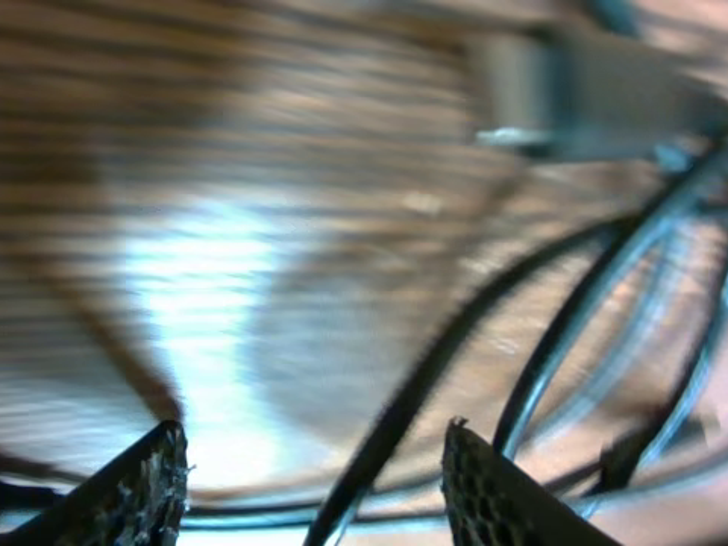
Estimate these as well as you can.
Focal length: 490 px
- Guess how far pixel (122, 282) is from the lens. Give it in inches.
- 2.7 inches
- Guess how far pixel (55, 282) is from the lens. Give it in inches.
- 2.5 inches
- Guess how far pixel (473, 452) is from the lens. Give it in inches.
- 3.2 inches
